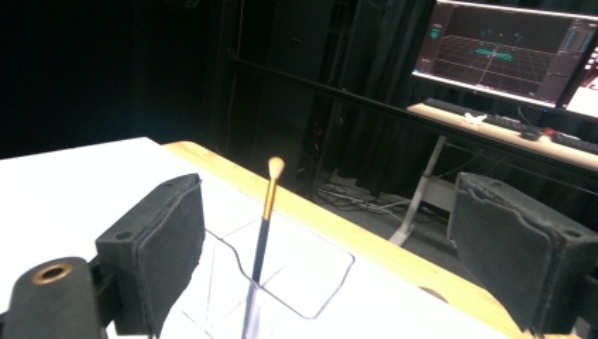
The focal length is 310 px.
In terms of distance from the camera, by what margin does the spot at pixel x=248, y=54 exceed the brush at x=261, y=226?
The depth of the spot at pixel x=248, y=54 minus the depth of the brush at x=261, y=226 comes out to 1.26 m.
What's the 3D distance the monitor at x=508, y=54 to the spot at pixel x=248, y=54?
Measured in 3D, the distance from the monitor at x=508, y=54 to the spot at pixel x=248, y=54 is 1.16 m.
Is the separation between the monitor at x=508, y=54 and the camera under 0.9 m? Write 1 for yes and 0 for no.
0
